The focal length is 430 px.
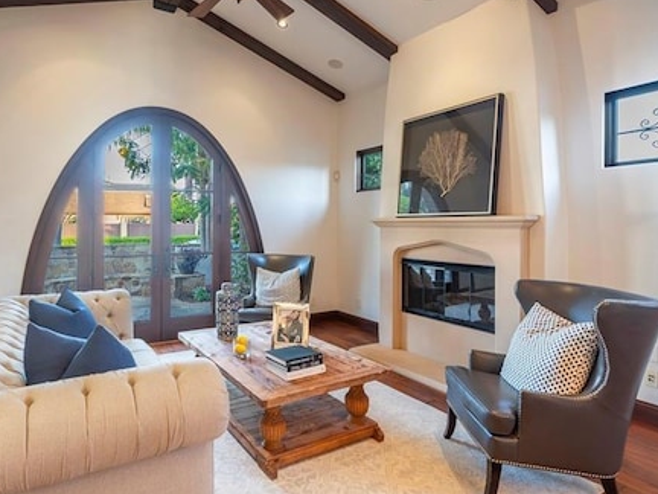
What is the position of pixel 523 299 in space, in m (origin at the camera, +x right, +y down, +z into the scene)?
(1.20, 0.33, 2.89)

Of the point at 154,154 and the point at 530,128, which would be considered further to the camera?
the point at 154,154

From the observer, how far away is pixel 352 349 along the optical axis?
183 inches

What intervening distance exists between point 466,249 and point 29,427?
3.56 meters

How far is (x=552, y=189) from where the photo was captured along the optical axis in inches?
141

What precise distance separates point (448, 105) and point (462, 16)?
2.57 ft

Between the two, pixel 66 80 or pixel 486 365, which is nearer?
pixel 486 365

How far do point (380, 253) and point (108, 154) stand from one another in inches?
122

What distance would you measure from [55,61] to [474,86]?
13.1 feet

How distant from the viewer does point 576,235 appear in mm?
3654

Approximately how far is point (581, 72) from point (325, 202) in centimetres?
314

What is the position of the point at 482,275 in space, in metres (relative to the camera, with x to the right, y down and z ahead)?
(1.34, 0.25, 4.04)

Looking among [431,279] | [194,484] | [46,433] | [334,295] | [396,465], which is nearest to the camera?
[46,433]

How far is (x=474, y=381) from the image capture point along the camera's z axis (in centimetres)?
254

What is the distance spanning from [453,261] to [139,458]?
11.1 ft

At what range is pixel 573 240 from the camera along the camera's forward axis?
3669 millimetres

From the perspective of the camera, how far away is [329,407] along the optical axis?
9.92 feet

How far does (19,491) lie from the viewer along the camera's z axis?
1.23 meters

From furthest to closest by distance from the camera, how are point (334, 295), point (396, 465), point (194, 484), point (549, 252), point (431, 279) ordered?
1. point (334, 295)
2. point (431, 279)
3. point (549, 252)
4. point (396, 465)
5. point (194, 484)

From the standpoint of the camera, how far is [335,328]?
5531mm

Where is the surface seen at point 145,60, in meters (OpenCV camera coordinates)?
(-2.01, -2.04, 4.40)

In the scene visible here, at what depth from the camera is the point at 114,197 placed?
4301mm

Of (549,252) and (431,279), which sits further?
(431,279)
